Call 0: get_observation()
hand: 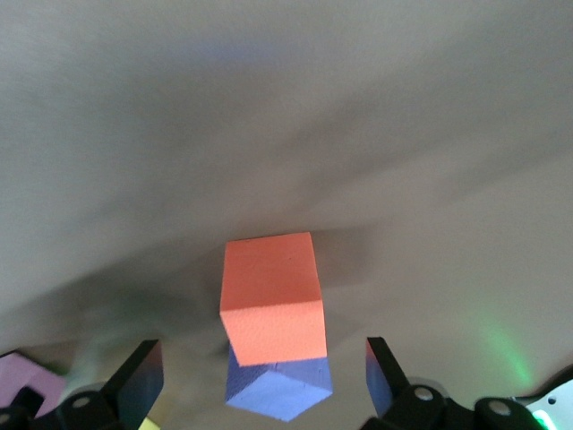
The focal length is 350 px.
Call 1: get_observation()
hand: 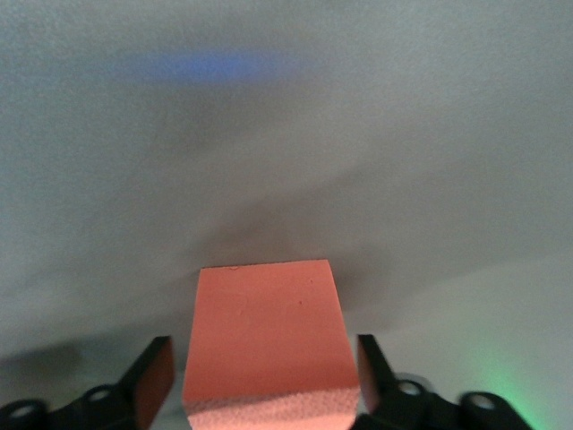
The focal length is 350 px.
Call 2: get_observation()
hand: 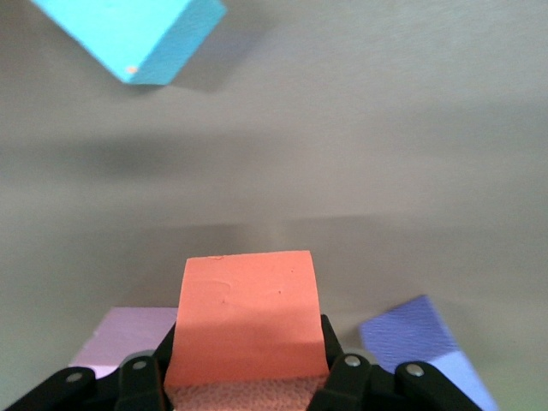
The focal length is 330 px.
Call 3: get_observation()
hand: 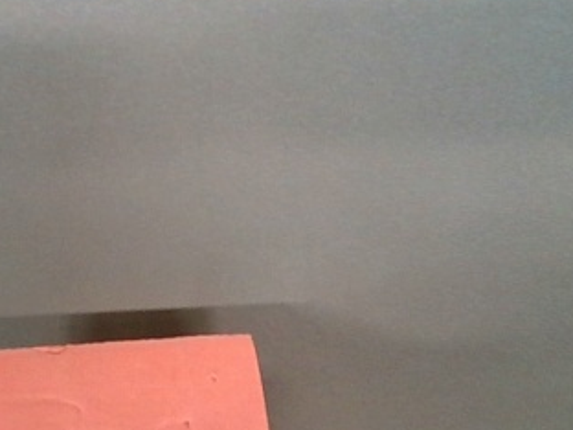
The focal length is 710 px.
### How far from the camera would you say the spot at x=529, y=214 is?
185 millimetres

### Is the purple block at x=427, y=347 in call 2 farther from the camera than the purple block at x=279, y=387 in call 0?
nope

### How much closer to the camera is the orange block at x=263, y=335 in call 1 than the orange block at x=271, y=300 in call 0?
70 millimetres

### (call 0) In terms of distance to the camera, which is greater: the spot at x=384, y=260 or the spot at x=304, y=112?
the spot at x=384, y=260

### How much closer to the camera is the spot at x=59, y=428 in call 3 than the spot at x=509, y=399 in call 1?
129 millimetres

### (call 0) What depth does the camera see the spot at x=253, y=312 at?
196 millimetres

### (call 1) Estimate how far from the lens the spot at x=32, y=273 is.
154 millimetres

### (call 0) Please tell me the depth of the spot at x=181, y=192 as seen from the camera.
219 millimetres

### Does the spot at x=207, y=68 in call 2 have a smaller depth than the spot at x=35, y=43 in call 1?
nope

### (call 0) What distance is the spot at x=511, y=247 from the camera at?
262 millimetres

